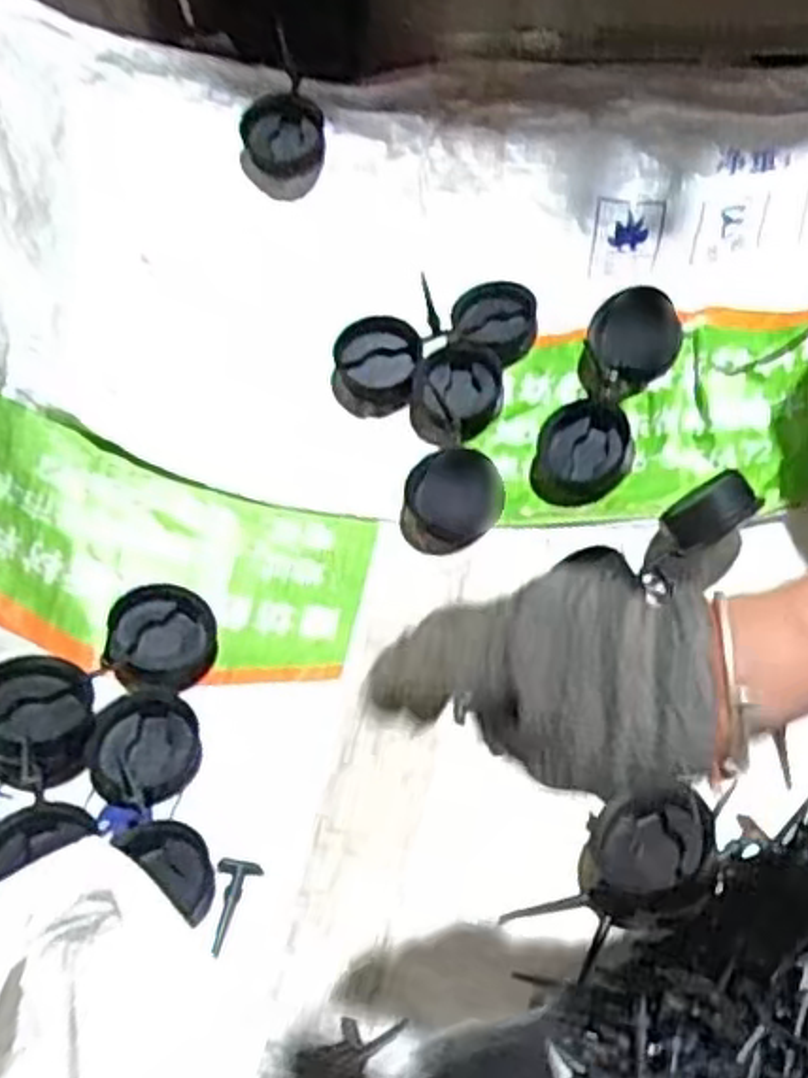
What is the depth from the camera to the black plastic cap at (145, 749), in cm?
73.7
